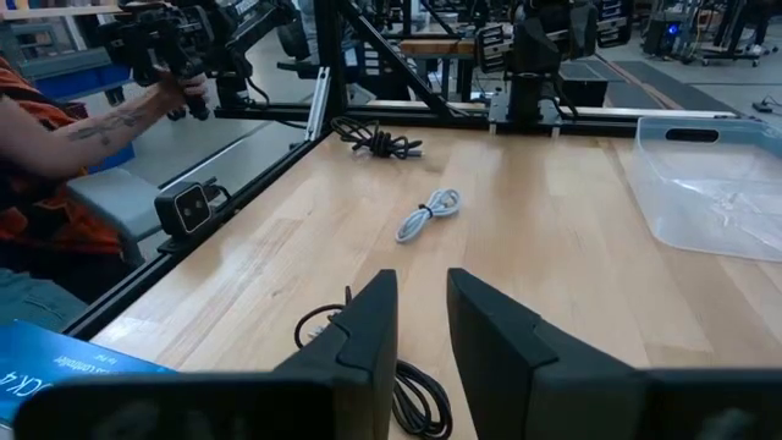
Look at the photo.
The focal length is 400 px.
in-plane offset from the tool axis to the blue box at pixel (44,358): 0.20 m left and 0.09 m down
forward fingertip travel left to the blue box at pixel (44,358): 0.08 m
